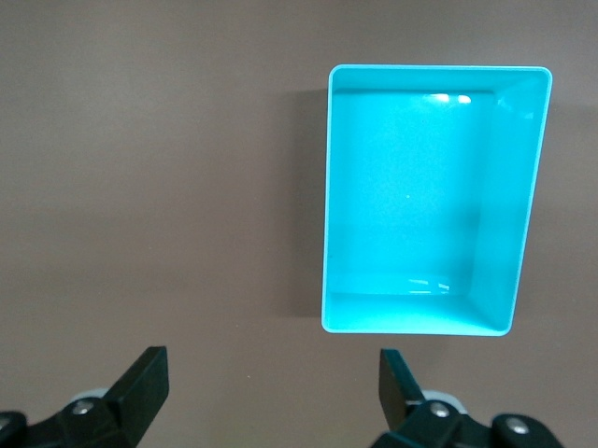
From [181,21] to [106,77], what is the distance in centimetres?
13.0

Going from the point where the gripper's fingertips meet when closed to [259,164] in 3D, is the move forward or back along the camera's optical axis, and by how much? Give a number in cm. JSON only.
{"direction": "forward", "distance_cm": 35.1}

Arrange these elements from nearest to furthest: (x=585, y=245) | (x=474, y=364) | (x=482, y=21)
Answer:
(x=482, y=21)
(x=585, y=245)
(x=474, y=364)

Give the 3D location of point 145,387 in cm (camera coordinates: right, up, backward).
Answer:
(-5.6, -5.8, -12.8)

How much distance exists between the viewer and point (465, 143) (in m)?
0.500

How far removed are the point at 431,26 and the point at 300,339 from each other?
1.595ft

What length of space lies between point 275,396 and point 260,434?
83mm

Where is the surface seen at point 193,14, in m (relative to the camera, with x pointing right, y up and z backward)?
(-0.142, 0.278, -0.472)

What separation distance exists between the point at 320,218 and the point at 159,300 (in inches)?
11.20

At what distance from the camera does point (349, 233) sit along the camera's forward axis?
1.753 ft

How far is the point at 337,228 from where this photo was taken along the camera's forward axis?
0.533 metres

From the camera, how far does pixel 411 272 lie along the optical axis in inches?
21.45

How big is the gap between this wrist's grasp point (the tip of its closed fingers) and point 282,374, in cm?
46.9

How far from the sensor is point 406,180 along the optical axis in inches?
20.23

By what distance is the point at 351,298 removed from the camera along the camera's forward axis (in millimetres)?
541

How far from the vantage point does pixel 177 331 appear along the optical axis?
0.581 m

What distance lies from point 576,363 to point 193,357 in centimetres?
61.6

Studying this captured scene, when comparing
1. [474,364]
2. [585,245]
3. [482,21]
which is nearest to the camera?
[482,21]

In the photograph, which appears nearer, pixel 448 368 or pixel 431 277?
pixel 431 277

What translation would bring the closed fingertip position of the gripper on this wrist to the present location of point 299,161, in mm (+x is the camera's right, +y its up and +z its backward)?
(8, 150, -349)

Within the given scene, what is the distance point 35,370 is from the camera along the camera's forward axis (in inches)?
23.80

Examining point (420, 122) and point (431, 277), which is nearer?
point (420, 122)

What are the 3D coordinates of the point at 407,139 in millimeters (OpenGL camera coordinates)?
(148, 120, -501)

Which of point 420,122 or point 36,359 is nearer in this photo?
point 420,122

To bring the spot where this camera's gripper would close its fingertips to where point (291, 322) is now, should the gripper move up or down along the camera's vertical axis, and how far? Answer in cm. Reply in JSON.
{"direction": "down", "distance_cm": 9.3}

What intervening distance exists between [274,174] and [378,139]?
0.506 feet

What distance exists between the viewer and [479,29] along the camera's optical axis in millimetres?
466
